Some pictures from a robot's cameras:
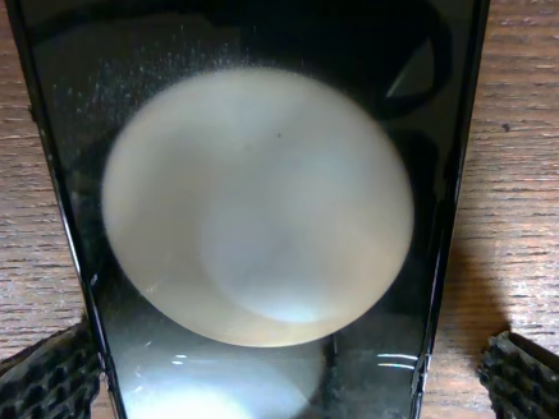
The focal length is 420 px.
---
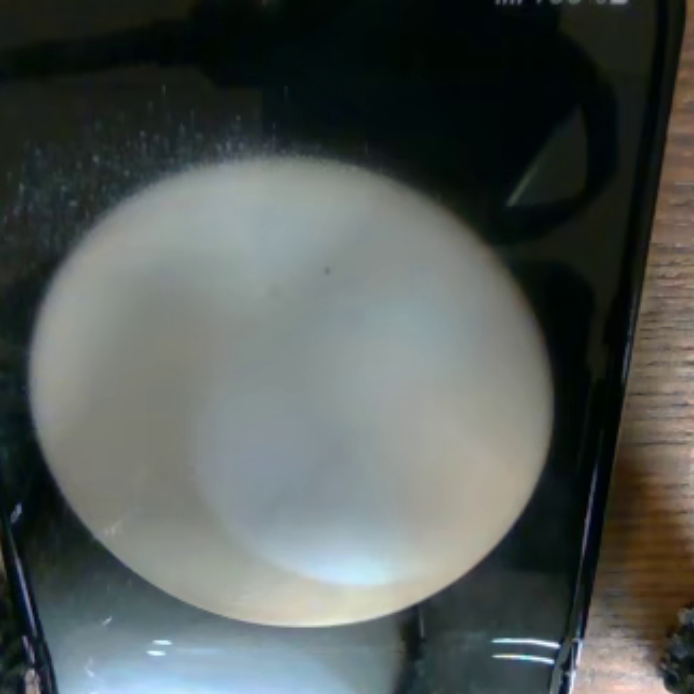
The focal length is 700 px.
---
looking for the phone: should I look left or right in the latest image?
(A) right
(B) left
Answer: (A) right
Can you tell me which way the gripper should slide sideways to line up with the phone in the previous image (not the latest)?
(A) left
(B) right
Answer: (B) right
